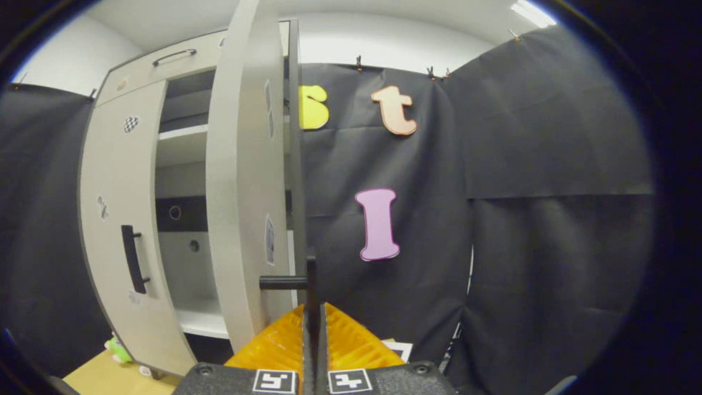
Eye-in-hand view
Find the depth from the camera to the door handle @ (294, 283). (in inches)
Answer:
4.8 inches.
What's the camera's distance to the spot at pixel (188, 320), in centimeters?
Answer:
37.3 centimeters.
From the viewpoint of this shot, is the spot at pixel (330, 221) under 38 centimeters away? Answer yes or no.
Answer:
No.
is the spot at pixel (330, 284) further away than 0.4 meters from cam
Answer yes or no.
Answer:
Yes.
